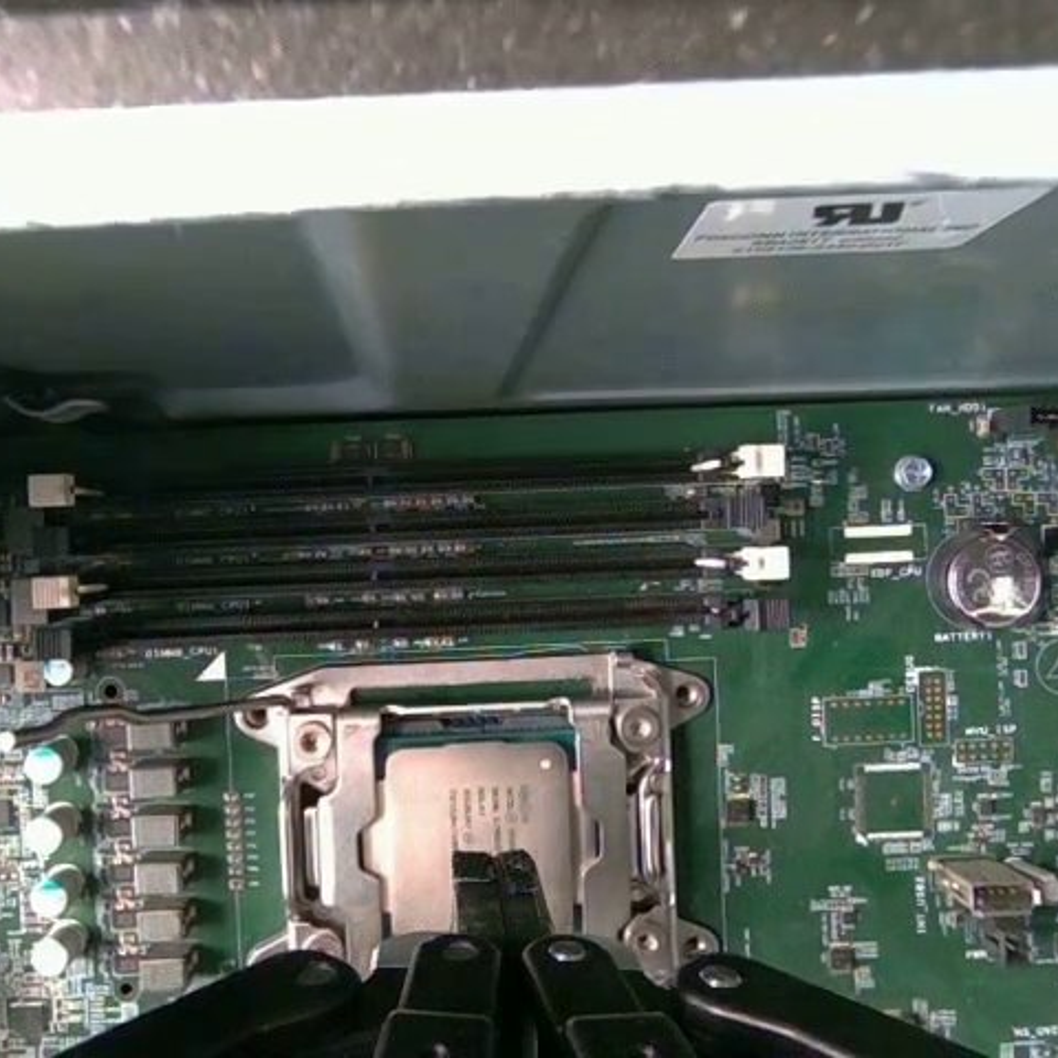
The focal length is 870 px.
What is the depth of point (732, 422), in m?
0.19
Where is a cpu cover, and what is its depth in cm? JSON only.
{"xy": [305, 821], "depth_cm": 18.7}
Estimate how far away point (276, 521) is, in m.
0.19
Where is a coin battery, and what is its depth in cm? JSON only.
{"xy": [990, 578], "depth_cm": 18.6}
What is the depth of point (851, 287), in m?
0.11
